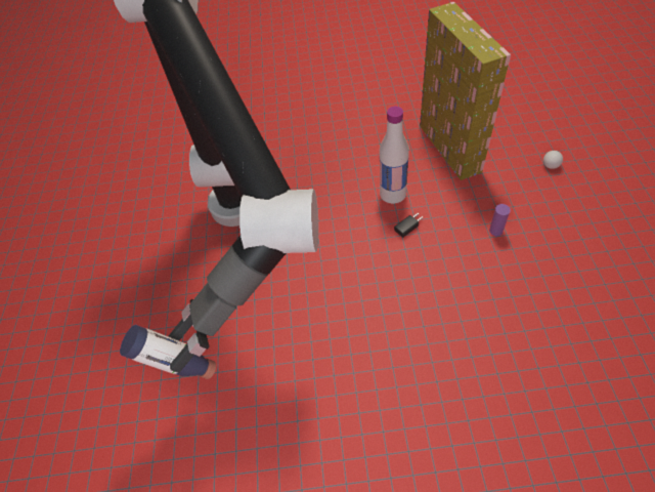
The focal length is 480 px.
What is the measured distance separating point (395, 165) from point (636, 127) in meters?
0.62

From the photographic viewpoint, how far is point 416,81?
130.8 centimetres

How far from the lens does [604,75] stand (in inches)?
49.23

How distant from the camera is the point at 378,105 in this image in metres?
1.27

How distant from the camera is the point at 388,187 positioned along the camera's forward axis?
3.393 feet

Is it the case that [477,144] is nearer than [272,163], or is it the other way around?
[272,163]

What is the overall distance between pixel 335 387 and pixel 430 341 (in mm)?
192

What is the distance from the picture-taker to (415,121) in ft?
4.00

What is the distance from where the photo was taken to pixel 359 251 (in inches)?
39.72

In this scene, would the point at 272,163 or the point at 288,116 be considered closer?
the point at 272,163

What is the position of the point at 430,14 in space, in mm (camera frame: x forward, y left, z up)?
(964, -205, 461)

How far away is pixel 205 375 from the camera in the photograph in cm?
75.8

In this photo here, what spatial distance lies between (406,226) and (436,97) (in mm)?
298

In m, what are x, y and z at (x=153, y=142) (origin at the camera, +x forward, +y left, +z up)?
(1.266, 0.458, 0.270)

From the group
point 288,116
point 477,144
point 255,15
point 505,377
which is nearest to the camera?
point 505,377

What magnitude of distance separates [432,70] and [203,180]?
21.26 inches

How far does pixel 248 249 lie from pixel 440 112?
0.62m

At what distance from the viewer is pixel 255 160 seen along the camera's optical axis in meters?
0.66

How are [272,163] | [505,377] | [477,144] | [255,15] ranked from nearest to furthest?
1. [272,163]
2. [505,377]
3. [477,144]
4. [255,15]

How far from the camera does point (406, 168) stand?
3.295ft

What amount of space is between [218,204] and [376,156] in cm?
39.0

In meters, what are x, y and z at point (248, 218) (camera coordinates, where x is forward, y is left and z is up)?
(0.648, 0.107, 0.036)

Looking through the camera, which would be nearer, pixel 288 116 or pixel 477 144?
pixel 477 144
